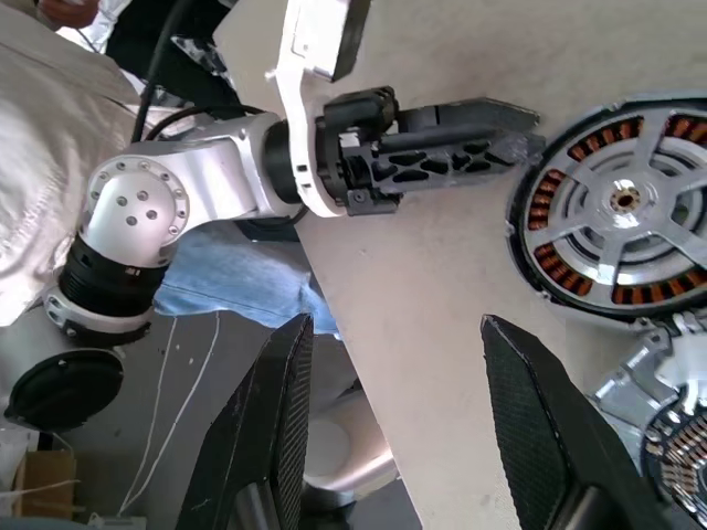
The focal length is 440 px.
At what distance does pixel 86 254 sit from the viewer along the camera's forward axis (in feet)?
0.784

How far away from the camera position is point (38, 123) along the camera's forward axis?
49.1 centimetres

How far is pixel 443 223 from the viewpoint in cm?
24.4

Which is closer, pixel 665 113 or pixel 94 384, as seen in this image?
pixel 665 113

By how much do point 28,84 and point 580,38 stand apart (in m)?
0.559

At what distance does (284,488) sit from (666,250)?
0.153 metres

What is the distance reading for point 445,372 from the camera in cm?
21.7

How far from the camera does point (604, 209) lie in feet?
0.540

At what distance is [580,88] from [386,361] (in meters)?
0.165

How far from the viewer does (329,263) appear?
29.9cm

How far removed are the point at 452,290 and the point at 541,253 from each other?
5.7 cm

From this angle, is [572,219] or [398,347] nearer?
[572,219]

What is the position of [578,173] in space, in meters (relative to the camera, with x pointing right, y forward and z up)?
(0.094, 0.174, 0.036)

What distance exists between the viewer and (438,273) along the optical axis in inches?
9.35

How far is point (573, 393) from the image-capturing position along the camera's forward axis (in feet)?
0.228

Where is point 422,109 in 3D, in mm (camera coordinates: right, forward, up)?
(35, 201, 72)

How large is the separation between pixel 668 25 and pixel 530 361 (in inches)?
7.28

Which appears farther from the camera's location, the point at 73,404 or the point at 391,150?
the point at 73,404

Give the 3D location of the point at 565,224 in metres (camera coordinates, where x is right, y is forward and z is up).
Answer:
(0.089, 0.176, 0.016)

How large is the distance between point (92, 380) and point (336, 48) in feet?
0.784

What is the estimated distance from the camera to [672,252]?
0.487 feet
